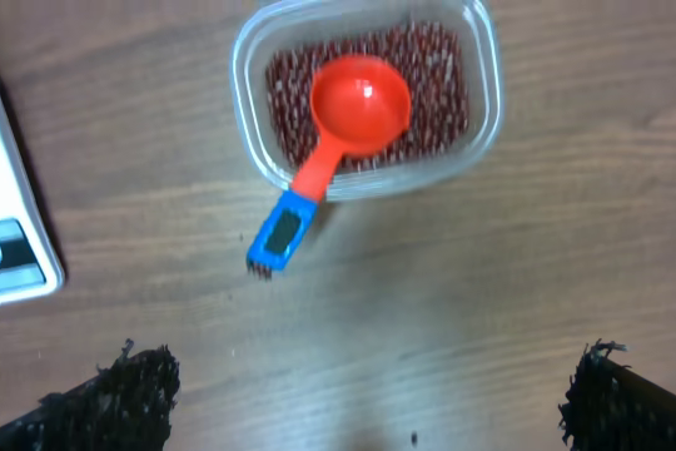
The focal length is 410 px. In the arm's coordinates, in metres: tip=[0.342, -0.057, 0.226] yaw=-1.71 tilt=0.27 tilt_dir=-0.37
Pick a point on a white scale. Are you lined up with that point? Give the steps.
White scale: at (21, 269)
Where the gripper would land: (362, 218)
Gap right in the image ~ -0.257 m
Gap up in the image ~ -0.035 m
Image right, in the arm's axes = (cos(yaw), sin(yaw)) = (cos(-1.71), sin(-1.71)) = (-0.139, -0.990)
Image up, in the arm's axes = (-sin(yaw), cos(yaw)) = (0.990, -0.139)
Move = gap right * image right + gap up * image up = -0.257 * (-0.139, -0.990) + (-0.035) * (0.990, -0.139) = (0.001, 0.259) m
Target = tip + move = (0.342, -0.057) + (0.001, 0.259) = (0.343, 0.202) m
Distance to move = sqrt(0.001**2 + 0.259**2) = 0.259 m
Lined up (within 0.02 m)? 0.259 >= 0.02, so no
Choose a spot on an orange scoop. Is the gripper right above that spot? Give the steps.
Orange scoop: at (361, 104)
Where the gripper would land: (362, 218)
Gap right in the image ~ -0.001 m
Gap up in the image ~ 0.084 m
Image right, in the arm's axes = (cos(yaw), sin(yaw)) = (cos(-1.71), sin(-1.71)) = (-0.139, -0.990)
Image up, in the arm's axes = (-sin(yaw), cos(yaw)) = (0.990, -0.139)
Move = gap right * image right + gap up * image up = -0.001 * (-0.139, -0.990) + 0.084 * (0.990, -0.139) = (0.083, -0.011) m
Target = tip + move = (0.342, -0.057) + (0.083, -0.011) = (0.425, -0.068) m
Distance to move = sqrt(0.083**2 + (-0.011)**2) = 0.084 m
Lined up (within 0.02 m)? 0.084 >= 0.02, so no
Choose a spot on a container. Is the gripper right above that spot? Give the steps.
Container: at (294, 23)
Where the gripper would land: (362, 218)
Gap right in the image ~ -0.040 m
Gap up in the image ~ 0.128 m
Image right, in the arm's axes = (cos(yaw), sin(yaw)) = (cos(-1.71), sin(-1.71)) = (-0.139, -0.990)
Image up, in the arm's axes = (-sin(yaw), cos(yaw)) = (0.990, -0.139)
Move = gap right * image right + gap up * image up = -0.040 * (-0.139, -0.990) + 0.128 * (0.990, -0.139) = (0.132, 0.022) m
Target = tip + move = (0.342, -0.057) + (0.132, 0.022) = (0.474, -0.035) m
Distance to move = sqrt(0.132**2 + 0.022**2) = 0.134 m
Lined up (within 0.02 m)? 0.134 >= 0.02, so no
